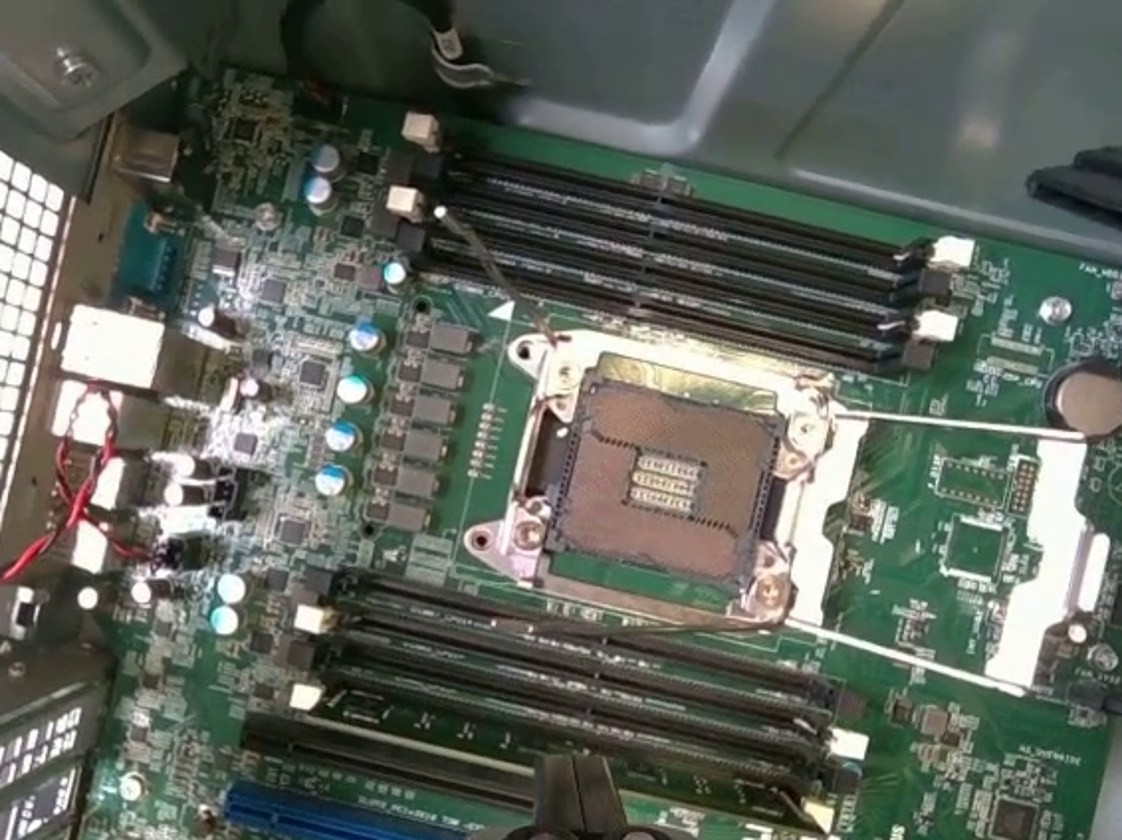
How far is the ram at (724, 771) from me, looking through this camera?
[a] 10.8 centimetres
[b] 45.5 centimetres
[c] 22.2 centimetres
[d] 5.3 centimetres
c
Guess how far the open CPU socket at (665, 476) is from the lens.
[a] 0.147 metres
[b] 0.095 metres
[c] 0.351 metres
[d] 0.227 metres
d
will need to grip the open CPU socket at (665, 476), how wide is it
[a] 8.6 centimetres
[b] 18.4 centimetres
a
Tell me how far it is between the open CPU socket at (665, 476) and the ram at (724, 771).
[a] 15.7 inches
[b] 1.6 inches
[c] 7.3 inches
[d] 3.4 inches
d
